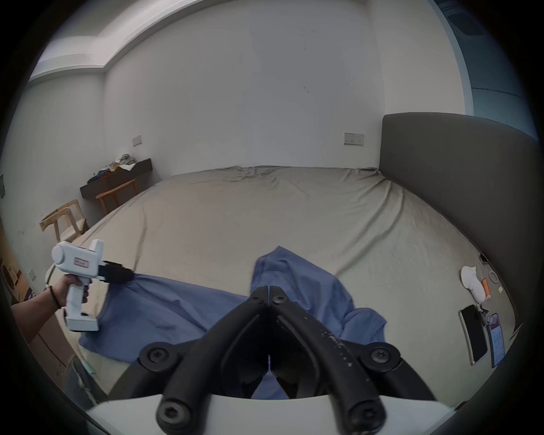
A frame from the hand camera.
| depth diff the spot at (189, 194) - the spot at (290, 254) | 454 mm. |
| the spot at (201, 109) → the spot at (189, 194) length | 861 mm. |
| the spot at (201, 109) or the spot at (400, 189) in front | The spot at (400, 189). |
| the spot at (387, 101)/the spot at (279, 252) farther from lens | The spot at (387, 101). |
